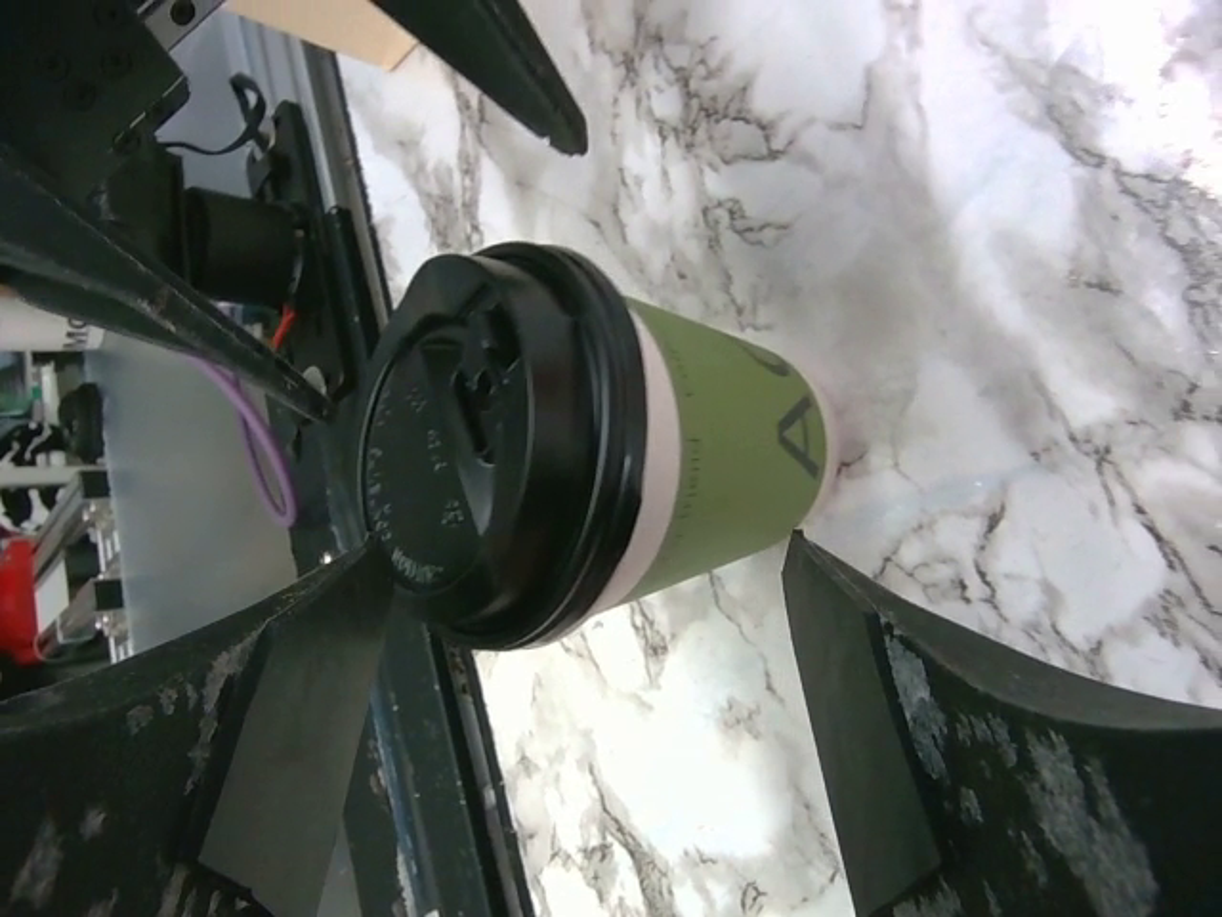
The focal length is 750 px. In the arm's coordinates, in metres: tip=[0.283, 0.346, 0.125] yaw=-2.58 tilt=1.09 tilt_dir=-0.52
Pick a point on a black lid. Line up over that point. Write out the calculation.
Black lid: pixel (503, 438)
Where the gripper would land: (585, 561)
Offset right in the picture ≈ -0.003 m
Offset up in the picture ≈ 0.023 m
Picture right, in the arm's axes = (cos(yaw), sin(yaw)) = (cos(-2.58), sin(-2.58)) = (-0.846, -0.533)
Picture up, in the arm's axes = (-sin(yaw), cos(yaw)) = (0.533, -0.846)
Move = offset right * picture right + offset up * picture up = -0.003 * (-0.846, -0.533) + 0.023 * (0.533, -0.846) = (0.015, -0.018) m
Goal = tip + move = (0.283, 0.346) + (0.015, -0.018) = (0.298, 0.328) m
Length of the move = sqrt(0.015^2 + (-0.018)^2) = 0.023 m
Lined up to begin with (within 0.02 m)? 0.023 >= 0.02, so no
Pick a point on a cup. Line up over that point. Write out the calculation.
Cup: pixel (575, 447)
Where the gripper would land: (585, 561)
Offset right in the picture ≈ 0.010 m
Offset up in the picture ≈ 0.022 m
Picture right, in the arm's axes = (cos(yaw), sin(yaw)) = (cos(-2.58), sin(-2.58)) = (-0.846, -0.533)
Picture up, in the arm's axes = (-sin(yaw), cos(yaw)) = (0.533, -0.846)
Move = offset right * picture right + offset up * picture up = 0.010 * (-0.846, -0.533) + 0.022 * (0.533, -0.846) = (0.003, -0.024) m
Goal = tip + move = (0.283, 0.346) + (0.003, -0.024) = (0.286, 0.322) m
Length of the move = sqrt(0.003^2 + (-0.024)^2) = 0.024 m
Lined up to begin with (within 0.02 m)? 0.024 >= 0.02, so no
